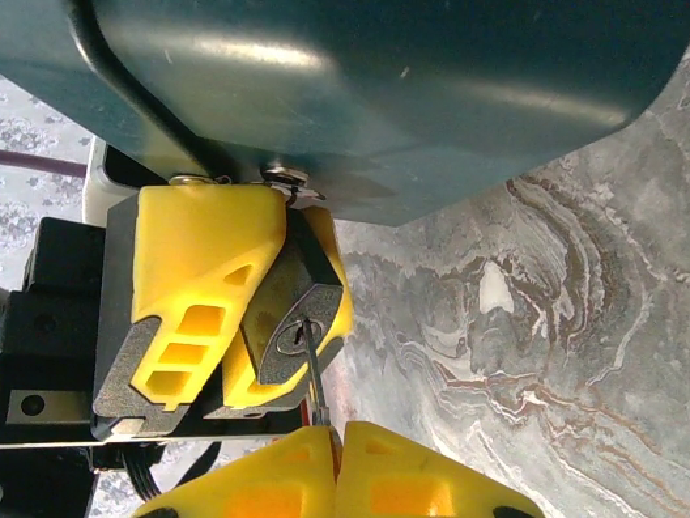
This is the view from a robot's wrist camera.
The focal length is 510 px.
Prompt: Where along the depth axis is the spot at (32, 474), counting from the camera?
A. 214 millimeters B. 101 millimeters C. 47 millimeters D. 456 millimeters
Response: A

Prompt: The spot at (627, 199) is less than 200 millimeters from camera, true?
A. No B. Yes
Response: B

Prompt: Is the spot at (540, 292) or is the spot at (352, 361) the farther one from the camera?
A. the spot at (540, 292) B. the spot at (352, 361)
Response: B

Prompt: Pick the farther one: the spot at (239, 279) or the spot at (237, 117).
A. the spot at (237, 117) B. the spot at (239, 279)
Response: B

Prompt: If I drew a straight line from the spot at (237, 117) to the spot at (540, 292), how long would it be?
A. 110 millimeters B. 75 millimeters
Response: A

Prompt: Distance of the spot at (648, 338) from the lens?
A. 111 millimeters B. 234 millimeters C. 76 millimeters D. 161 millimeters
Response: A

Prompt: How far would I have to move to get from the spot at (32, 474) to the spot at (627, 199) in a straight line?
A. 246 millimeters B. 119 millimeters
Response: A

Prompt: Using depth, how far is the spot at (352, 361) from the spot at (648, 338)?
A. 164 millimeters B. 263 millimeters
Response: B

